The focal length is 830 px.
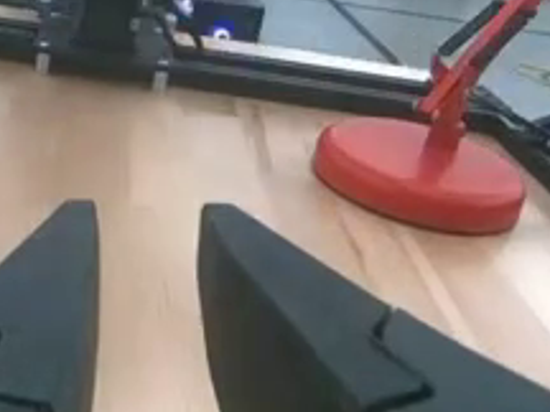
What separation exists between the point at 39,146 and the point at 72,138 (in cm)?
3.3

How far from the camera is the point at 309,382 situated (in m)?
0.076

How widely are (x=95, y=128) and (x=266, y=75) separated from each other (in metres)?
0.212

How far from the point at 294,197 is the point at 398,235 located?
72 mm

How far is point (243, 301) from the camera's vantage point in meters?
0.091

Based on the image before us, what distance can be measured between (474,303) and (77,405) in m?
0.465

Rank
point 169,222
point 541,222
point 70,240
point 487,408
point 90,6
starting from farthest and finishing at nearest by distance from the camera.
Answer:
point 90,6
point 541,222
point 169,222
point 70,240
point 487,408

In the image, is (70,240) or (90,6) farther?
(90,6)

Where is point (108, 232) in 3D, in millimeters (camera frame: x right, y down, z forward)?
(-99, 16, 491)

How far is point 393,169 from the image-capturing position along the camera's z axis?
0.611m

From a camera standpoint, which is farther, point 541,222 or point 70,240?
point 541,222

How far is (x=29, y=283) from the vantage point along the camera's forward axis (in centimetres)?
7.8

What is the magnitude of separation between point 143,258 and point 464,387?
1.365ft

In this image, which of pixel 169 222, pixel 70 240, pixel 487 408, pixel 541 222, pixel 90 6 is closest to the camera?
pixel 487 408

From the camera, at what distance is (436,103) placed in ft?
2.081

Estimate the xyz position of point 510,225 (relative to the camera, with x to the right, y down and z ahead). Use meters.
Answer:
(0.154, 0.011, 0.627)

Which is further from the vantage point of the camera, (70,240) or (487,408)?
(70,240)

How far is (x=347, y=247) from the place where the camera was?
1.803 feet

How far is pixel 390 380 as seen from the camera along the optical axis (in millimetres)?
68

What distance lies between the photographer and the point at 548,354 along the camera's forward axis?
494mm

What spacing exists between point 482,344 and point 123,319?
19.2cm

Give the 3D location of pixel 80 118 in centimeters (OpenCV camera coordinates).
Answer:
(-15.2, -6.8, 63.9)

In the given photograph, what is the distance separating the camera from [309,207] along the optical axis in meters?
0.587
